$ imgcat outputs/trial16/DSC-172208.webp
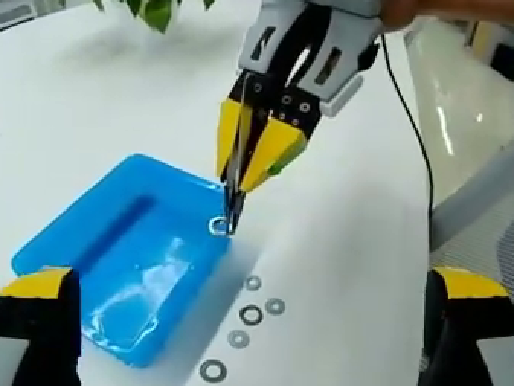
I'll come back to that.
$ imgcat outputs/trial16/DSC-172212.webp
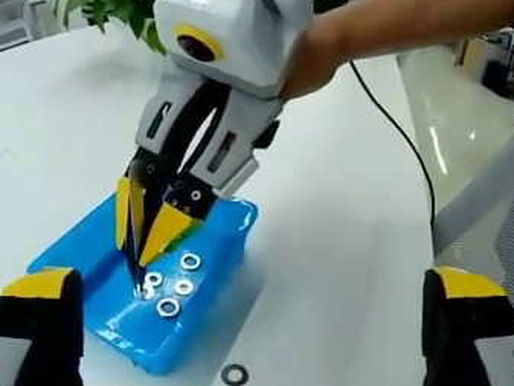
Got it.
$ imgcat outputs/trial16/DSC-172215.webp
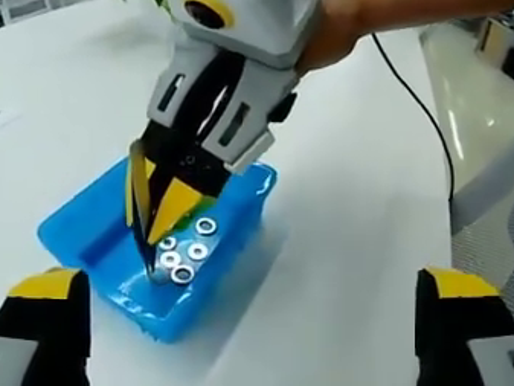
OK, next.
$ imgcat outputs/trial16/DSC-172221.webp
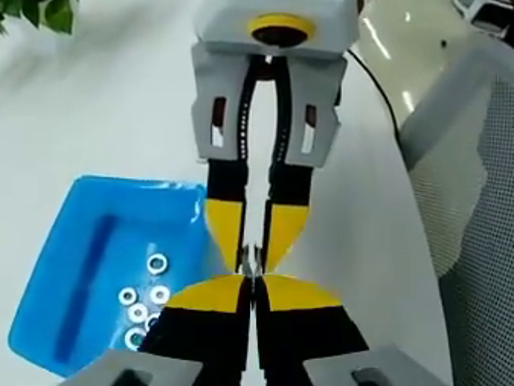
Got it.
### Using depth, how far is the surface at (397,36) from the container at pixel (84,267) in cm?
265.3cm

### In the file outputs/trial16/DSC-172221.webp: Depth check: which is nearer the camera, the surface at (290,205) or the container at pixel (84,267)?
the surface at (290,205)

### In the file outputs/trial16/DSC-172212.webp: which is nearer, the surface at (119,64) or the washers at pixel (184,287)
the washers at pixel (184,287)

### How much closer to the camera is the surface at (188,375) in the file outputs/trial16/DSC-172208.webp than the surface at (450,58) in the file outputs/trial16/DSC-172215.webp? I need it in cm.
335.4cm

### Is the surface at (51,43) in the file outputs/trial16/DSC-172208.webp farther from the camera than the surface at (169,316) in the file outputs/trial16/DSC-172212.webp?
yes

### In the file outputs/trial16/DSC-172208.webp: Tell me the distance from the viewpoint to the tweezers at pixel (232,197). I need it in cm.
20.0cm

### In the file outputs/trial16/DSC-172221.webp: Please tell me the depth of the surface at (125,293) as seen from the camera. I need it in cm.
24.1cm

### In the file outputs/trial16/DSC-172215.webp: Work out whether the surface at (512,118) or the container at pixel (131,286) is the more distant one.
the surface at (512,118)

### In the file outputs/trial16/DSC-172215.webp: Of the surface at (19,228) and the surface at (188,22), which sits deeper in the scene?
the surface at (19,228)

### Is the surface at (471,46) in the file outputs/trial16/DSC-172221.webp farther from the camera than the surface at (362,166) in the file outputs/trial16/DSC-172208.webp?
no

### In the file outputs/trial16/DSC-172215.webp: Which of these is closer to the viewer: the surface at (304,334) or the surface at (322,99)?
the surface at (304,334)

